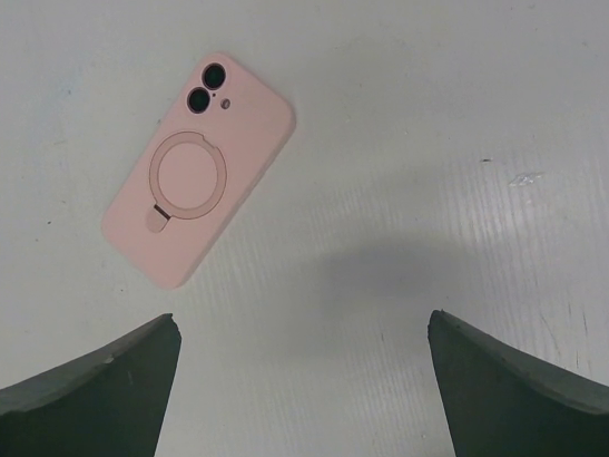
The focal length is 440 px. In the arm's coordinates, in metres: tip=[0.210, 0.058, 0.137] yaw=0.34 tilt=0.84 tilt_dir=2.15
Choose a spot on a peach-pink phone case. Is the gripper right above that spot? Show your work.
Peach-pink phone case: pixel (206, 158)
Going straight down, the gripper lands at: (358, 283)
Gap right in the image ~ -0.095 m
Gap up in the image ~ 0.079 m
Image right, in the arm's axes = (cos(yaw), sin(yaw)) = (cos(0.34), sin(0.34)) = (0.943, 0.333)
Image up, in the arm's axes = (-sin(yaw), cos(yaw)) = (-0.333, 0.943)
Move = gap right * image right + gap up * image up = -0.095 * (0.943, 0.333) + 0.079 * (-0.333, 0.943) = (-0.116, 0.043) m
Goal = tip + move = (0.210, 0.058) + (-0.116, 0.043) = (0.094, 0.101) m
Length of the move = sqrt((-0.116)**2 + 0.043**2) = 0.124 m
Lined up (within 0.02 m)? 0.124 >= 0.02, so no
